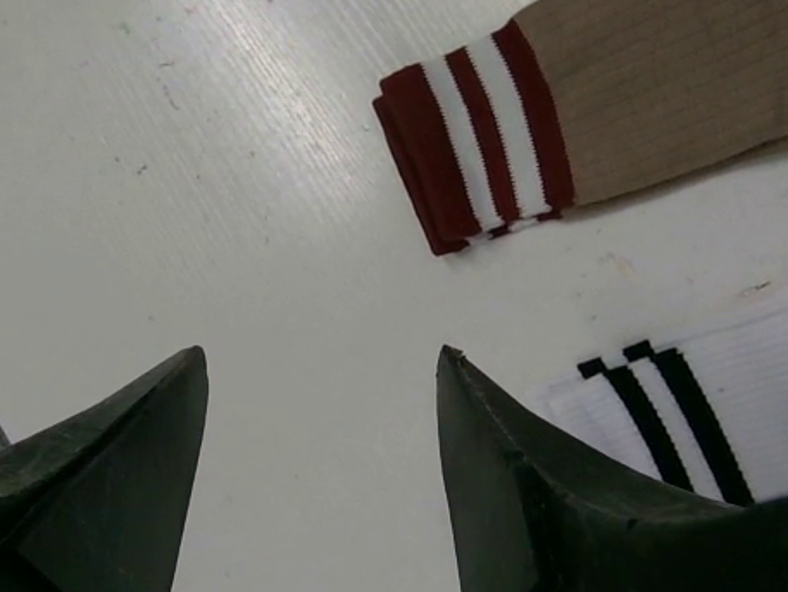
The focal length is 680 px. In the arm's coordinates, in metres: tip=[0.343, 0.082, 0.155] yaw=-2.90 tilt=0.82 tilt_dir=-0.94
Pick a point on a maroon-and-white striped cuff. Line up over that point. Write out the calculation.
Maroon-and-white striped cuff: pixel (469, 121)
Going straight down, the gripper lands at: (466, 284)
Error right in the picture ≈ 0.002 m
Error up in the picture ≈ 0.064 m
Picture right, in the arm's axes = (cos(yaw), sin(yaw)) = (cos(-2.90), sin(-2.90)) = (-0.971, -0.239)
Picture up, in the arm's axes = (-sin(yaw), cos(yaw)) = (0.239, -0.971)
Move = error right * picture right + error up * picture up = 0.002 * (-0.971, -0.239) + 0.064 * (0.239, -0.971) = (0.013, -0.063) m
Target = tip + move = (0.343, 0.082) + (0.013, -0.063) = (0.356, 0.019) m
Distance to move = sqrt(0.013^2 + (-0.063)^2) = 0.064 m
Lined up before moving (within 0.02 m)? 0.064 >= 0.02, so no
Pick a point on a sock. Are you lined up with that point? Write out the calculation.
Sock: pixel (721, 40)
Going straight down, the gripper lands at: (466, 284)
Error right in the picture ≈ 0.088 m
Error up in the picture ≈ 0.089 m
Picture right, in the arm's axes = (cos(yaw), sin(yaw)) = (cos(-2.90), sin(-2.90)) = (-0.971, -0.239)
Picture up, in the arm's axes = (-sin(yaw), cos(yaw)) = (0.239, -0.971)
Move = error right * picture right + error up * picture up = 0.088 * (-0.971, -0.239) + 0.089 * (0.239, -0.971) = (-0.064, -0.107) m
Target = tip + move = (0.343, 0.082) + (-0.064, -0.107) = (0.279, -0.025) m
Distance to move = sqrt((-0.064)^2 + (-0.107)^2) = 0.125 m
Lined up (within 0.02 m)? 0.125 >= 0.02, so no
